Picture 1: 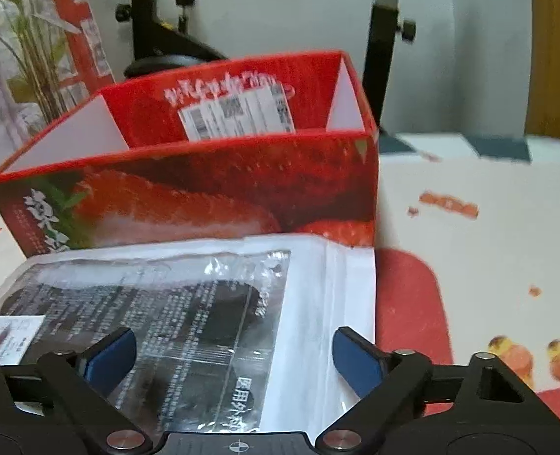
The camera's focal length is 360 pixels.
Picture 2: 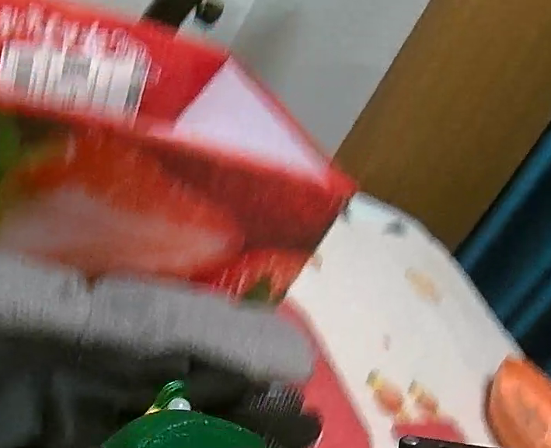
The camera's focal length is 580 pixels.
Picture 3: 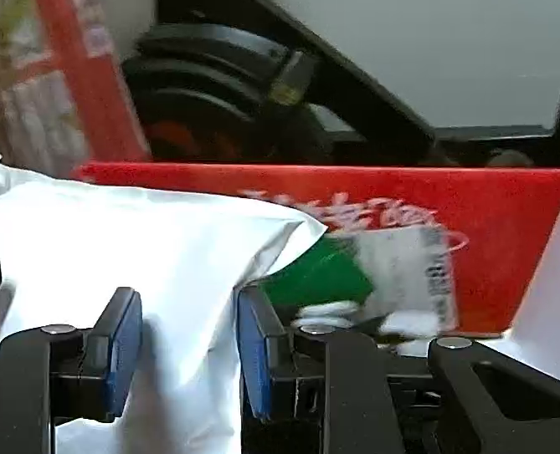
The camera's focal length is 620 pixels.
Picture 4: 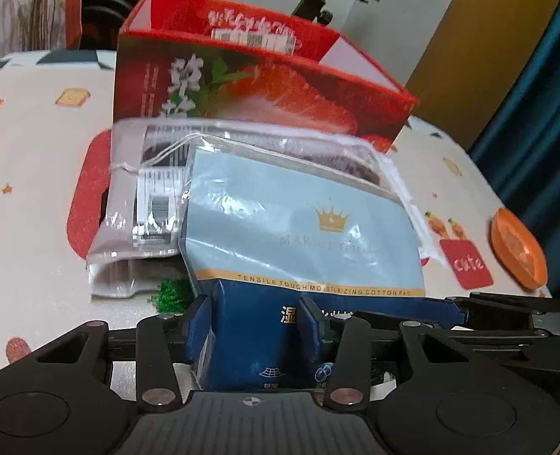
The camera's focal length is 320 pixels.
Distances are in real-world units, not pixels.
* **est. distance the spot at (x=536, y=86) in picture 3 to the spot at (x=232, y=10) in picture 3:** 54.1 cm
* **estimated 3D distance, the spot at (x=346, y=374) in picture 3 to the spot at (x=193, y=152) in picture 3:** 88.9 cm
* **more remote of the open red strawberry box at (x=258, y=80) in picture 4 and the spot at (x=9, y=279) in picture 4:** the open red strawberry box at (x=258, y=80) in picture 4
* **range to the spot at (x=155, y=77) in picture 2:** 50.2 cm
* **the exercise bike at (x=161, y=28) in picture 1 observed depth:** 78.7 cm
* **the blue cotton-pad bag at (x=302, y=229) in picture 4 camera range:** 17.7 cm
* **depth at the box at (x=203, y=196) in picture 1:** 22.0 cm
